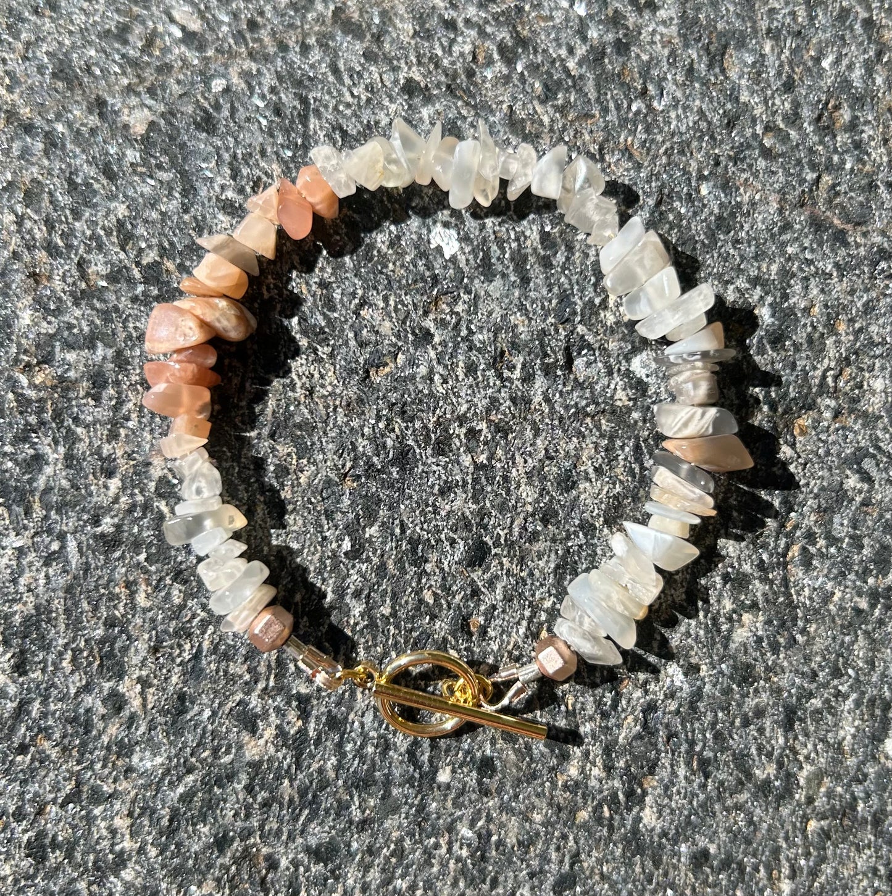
Query: Am I right that the gold toggle clasp is wider than 2 cm?
Result: nope
Query: how long is the gold toggle clasp
I need it in cm. Leave out the unit.
Result: 2.3
Query: Planning a pinch grasp on the bracelet near (622, 275): how wide is it? I need it in cm. Leave out the unit.
Result: 6.2
